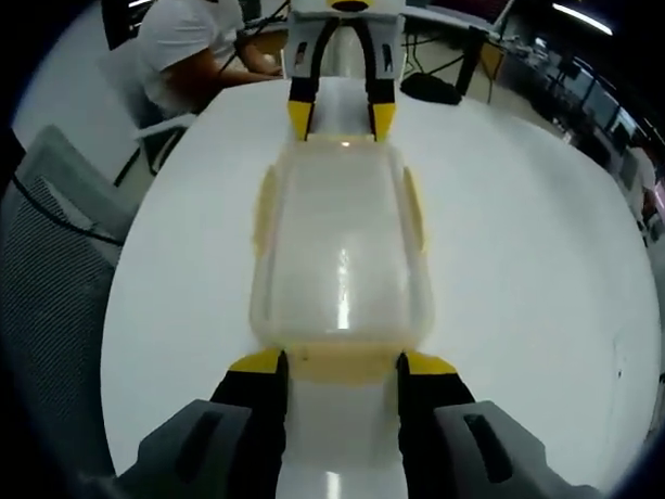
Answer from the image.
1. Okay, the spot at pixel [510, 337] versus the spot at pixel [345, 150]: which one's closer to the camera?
The nearer one is the spot at pixel [510, 337].
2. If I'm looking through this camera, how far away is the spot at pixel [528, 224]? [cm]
Its depth is about 16.4 cm.
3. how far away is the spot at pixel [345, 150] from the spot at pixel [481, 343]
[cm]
Somewhere around 19.0 cm.
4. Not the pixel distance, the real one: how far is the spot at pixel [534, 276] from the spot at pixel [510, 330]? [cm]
My estimate is 6.0 cm.
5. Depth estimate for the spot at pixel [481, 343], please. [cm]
I'd estimate 11.9 cm.
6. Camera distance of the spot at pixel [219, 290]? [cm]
It's roughly 14.0 cm from the lens.
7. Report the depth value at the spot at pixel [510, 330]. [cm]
Estimated at 12.1 cm.
